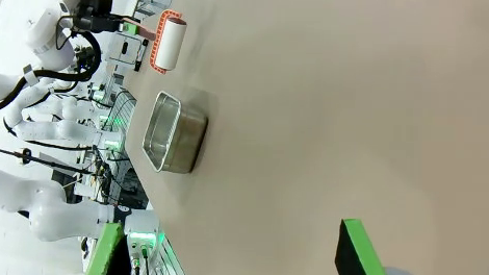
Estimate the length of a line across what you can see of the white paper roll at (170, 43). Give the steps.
Actual size ≈ 10.7 cm
Edge pixels: (163, 69), (177, 19)
Apparent size = √((177 - 163)² + (69 - 19)²) = 52 px
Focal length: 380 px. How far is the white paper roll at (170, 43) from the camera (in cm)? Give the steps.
Distance from the camera = focal length · actual size / apparent size = 380 · 10.7 / 52 = 78.2 cm
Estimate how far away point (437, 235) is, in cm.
23.0
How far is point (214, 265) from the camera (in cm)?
48.3
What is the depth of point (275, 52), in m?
0.497
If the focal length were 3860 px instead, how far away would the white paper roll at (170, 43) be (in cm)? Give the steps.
Distance from the camera = focal length · actual size / apparent size = 3860 · 10.7 / 52 = 794.3 cm
